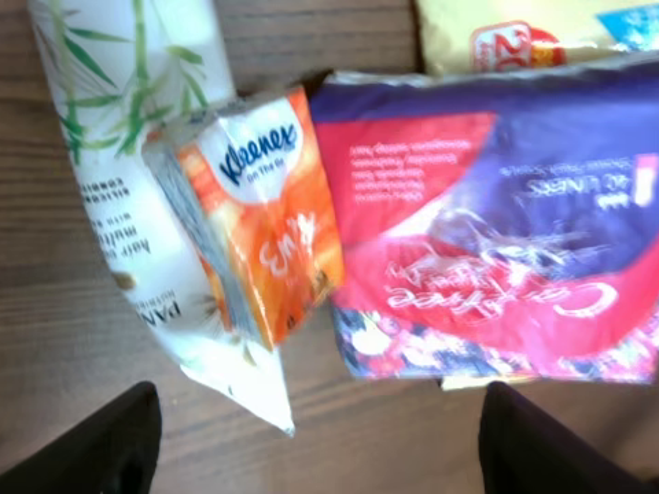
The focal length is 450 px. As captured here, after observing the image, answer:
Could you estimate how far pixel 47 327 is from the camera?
196mm

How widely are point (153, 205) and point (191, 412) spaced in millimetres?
146

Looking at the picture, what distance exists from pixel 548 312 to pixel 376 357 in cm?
6.8

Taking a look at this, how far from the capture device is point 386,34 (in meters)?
0.187

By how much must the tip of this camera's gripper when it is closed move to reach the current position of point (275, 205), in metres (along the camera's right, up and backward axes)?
(-0.012, 0.047, -0.040)

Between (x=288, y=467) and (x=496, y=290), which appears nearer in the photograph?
(x=496, y=290)

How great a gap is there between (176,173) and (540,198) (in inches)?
4.46

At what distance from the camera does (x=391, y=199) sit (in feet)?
0.501

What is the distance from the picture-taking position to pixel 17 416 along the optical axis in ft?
0.691

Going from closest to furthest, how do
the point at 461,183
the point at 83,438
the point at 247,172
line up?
the point at 83,438 < the point at 247,172 < the point at 461,183

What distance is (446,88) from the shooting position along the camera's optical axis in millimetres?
148

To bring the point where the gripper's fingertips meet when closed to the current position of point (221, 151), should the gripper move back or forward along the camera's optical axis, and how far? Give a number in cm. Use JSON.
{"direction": "forward", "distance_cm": 2.6}

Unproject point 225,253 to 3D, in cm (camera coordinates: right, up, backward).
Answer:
(-3.0, -0.2, -12.8)

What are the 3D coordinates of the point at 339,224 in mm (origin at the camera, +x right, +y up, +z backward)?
(3, 8, -158)

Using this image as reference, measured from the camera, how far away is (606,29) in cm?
17.3

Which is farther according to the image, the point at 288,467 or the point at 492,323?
the point at 288,467

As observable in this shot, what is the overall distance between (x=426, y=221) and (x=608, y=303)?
7.3cm

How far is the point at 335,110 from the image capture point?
0.484 ft

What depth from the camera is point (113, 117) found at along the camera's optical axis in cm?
12.8

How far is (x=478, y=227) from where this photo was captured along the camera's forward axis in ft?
0.499

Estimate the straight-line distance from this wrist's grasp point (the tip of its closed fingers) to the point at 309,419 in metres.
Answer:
0.191

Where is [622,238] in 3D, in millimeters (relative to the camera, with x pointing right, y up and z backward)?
(97, 3, -150)

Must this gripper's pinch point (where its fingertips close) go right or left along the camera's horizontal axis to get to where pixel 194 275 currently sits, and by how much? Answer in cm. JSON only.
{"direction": "left", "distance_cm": 4.3}

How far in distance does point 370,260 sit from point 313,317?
87 mm

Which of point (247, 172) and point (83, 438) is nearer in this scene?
point (83, 438)

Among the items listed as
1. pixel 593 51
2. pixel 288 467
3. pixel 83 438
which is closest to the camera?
pixel 83 438

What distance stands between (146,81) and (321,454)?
250mm
